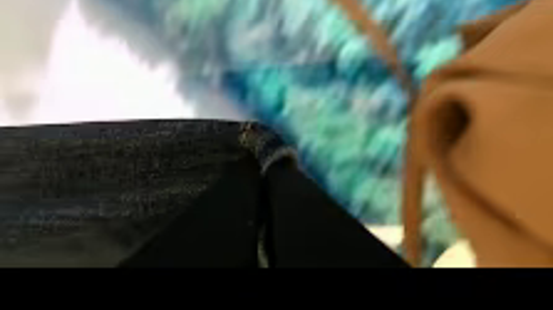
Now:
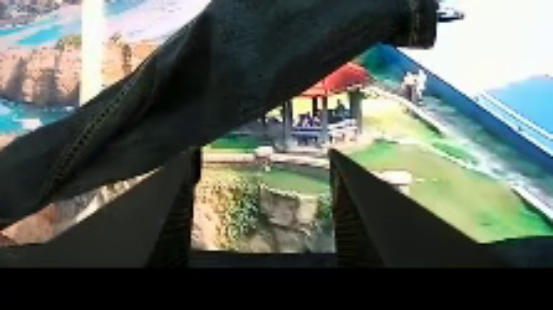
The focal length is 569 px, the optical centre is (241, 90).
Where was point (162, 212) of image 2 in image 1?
on the gripper
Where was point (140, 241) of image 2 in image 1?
on the gripper
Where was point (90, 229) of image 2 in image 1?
on the gripper
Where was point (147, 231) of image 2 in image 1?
on the gripper
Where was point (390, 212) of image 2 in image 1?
on the gripper
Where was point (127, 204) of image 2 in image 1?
on the gripper
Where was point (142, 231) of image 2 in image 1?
on the gripper
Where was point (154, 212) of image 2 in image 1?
on the gripper
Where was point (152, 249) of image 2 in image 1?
on the gripper
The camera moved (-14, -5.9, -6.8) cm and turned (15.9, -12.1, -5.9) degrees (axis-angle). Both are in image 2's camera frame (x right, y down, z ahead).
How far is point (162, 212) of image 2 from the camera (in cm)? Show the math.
Same point in image 1: it moves with the camera, so can't triangulate
Depth ≈ 12.3 cm
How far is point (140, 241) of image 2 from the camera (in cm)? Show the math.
Same point in image 1: it moves with the camera, so can't triangulate
Depth ≈ 11.0 cm
